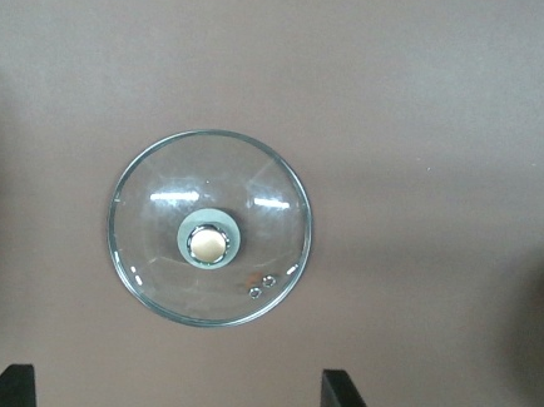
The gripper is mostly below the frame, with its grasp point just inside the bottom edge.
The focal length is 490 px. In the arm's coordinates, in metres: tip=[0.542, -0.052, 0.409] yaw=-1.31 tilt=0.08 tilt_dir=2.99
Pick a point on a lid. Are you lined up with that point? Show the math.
Lid: at (209, 218)
Going straight down, the gripper lands at: (211, 211)
Gap right in the picture ≈ -0.002 m
Gap up in the picture ≈ -0.007 m
Picture right, in the arm's axes = (cos(yaw), sin(yaw)) = (cos(-1.31), sin(-1.31)) = (0.258, -0.966)
Picture up, in the arm's axes = (-sin(yaw), cos(yaw)) = (0.966, 0.258)
Move = gap right × picture right + gap up × picture up = -0.002 × (0.258, -0.966) + (-0.007) × (0.966, 0.258) = (-0.007, 0.000) m
Goal = tip + move = (0.542, -0.052) + (-0.007, 0.000) = (0.535, -0.052) m
Distance to move = √((-0.007)² + 0.000²) = 0.007 m
Lined up (within 0.02 m)? 0.007 < 0.02, so yes
